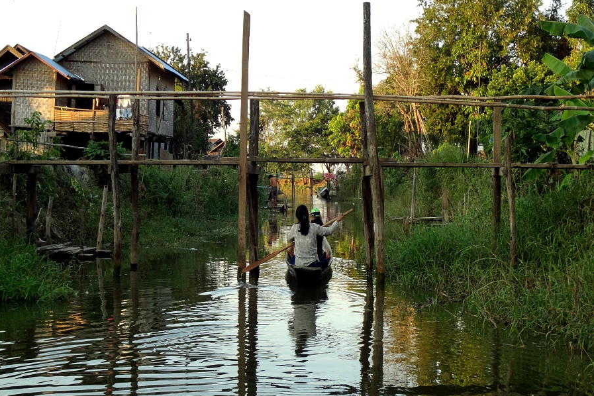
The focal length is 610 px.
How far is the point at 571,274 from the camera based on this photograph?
714cm

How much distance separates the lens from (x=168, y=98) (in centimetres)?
962

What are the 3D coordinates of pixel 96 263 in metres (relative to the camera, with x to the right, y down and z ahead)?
(-4.10, 1.33, 12.47)

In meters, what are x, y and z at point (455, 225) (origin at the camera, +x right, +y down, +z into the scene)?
(2.78, 0.48, 10.71)

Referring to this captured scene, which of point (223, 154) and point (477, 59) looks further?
point (223, 154)

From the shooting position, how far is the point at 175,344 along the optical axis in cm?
659

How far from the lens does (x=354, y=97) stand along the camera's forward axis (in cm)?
969

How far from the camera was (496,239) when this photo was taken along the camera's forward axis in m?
9.38

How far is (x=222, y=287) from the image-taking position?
32.9 feet

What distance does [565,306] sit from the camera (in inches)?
262

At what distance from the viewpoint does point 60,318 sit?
7659mm

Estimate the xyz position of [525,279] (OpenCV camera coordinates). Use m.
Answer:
(3.04, 1.08, 8.12)

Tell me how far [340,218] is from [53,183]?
7.24m

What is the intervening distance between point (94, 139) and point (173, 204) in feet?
16.0

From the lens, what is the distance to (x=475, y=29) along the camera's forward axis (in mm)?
22254

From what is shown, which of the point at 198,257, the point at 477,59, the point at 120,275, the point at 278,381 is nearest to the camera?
the point at 278,381

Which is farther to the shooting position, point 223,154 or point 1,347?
point 223,154

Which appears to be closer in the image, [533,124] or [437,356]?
[437,356]

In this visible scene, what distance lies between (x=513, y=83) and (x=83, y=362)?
1848 centimetres

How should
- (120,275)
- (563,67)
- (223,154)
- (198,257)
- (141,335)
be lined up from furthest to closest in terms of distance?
(223,154) → (198,257) → (120,275) → (563,67) → (141,335)

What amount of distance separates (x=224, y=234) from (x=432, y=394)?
14.0 metres

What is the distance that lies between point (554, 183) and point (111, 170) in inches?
298

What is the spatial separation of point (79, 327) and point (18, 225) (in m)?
5.13
